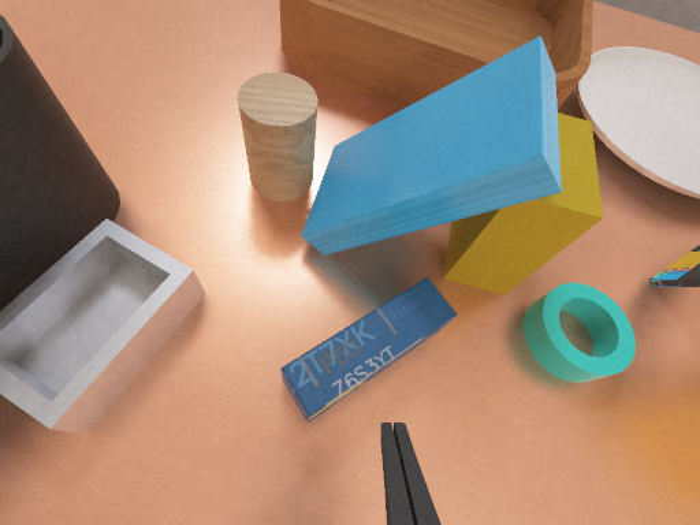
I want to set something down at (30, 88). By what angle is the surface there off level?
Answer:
90 degrees
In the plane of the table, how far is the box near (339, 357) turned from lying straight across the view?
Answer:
34 degrees
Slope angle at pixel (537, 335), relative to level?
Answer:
90 degrees
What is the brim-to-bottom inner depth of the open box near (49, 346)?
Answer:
2 cm
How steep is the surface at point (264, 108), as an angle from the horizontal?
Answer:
0 degrees
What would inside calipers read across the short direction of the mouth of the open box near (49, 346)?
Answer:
4 cm
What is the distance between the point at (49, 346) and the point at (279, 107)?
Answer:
15 cm
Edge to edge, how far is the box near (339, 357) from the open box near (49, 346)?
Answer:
6 cm
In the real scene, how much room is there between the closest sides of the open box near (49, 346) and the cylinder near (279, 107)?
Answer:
7 cm
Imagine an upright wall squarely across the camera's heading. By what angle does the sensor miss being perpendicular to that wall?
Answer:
29 degrees
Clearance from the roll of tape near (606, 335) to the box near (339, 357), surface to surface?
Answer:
5 cm
